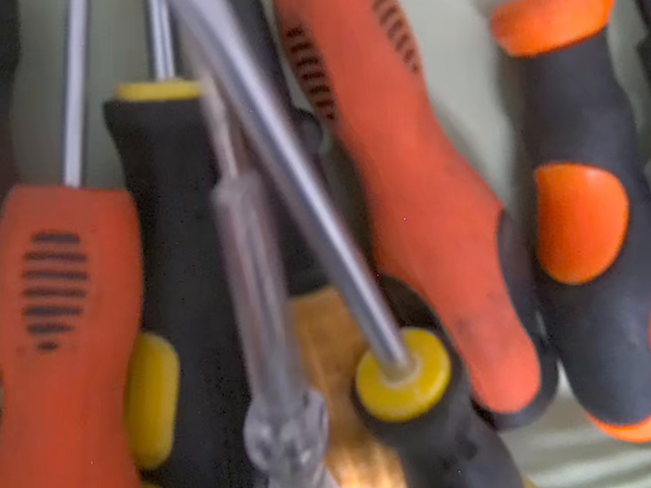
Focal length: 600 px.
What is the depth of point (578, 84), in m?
0.096
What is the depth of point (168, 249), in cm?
8.9
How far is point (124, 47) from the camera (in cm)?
9.5
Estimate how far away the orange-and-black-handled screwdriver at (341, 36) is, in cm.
9.7
